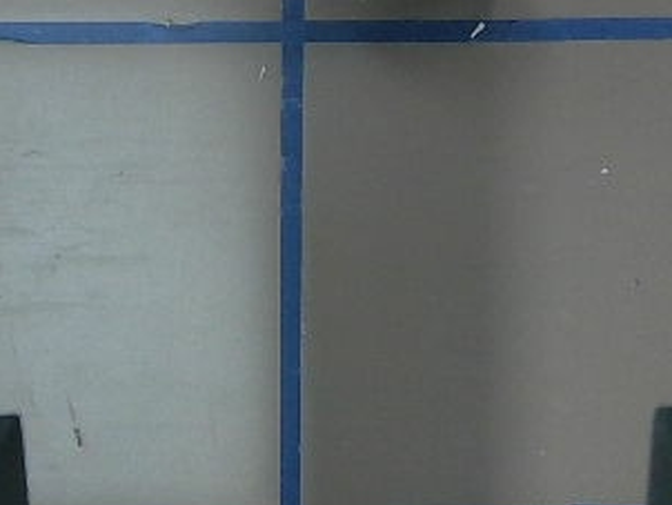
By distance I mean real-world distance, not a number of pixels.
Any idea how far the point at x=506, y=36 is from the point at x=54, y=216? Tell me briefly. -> ~221 mm
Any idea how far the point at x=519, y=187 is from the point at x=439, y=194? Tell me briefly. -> ~37 mm
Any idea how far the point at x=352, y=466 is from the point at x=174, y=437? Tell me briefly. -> ~87 mm
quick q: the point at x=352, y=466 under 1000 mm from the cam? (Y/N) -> Y
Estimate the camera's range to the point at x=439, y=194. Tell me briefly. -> Depth: 483 mm.
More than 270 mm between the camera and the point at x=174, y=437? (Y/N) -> Y
